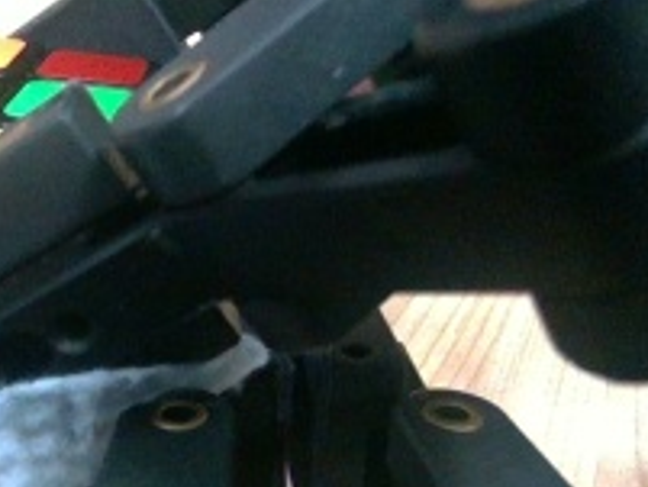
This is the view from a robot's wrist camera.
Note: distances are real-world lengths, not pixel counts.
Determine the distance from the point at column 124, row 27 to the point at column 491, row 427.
2.6in.

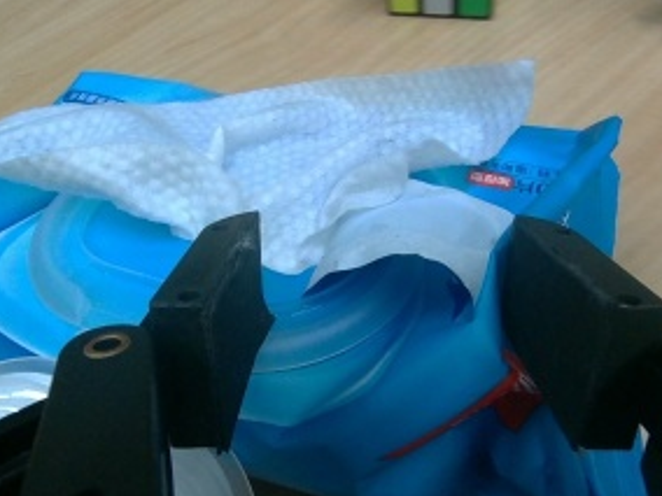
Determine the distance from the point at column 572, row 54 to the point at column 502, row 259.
7.2in.

